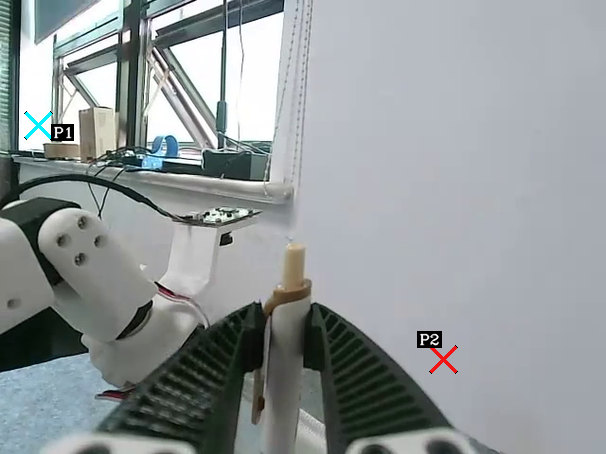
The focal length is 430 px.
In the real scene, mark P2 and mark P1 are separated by 202.4 cm, point to point.
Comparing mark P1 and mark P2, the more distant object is mark P1.
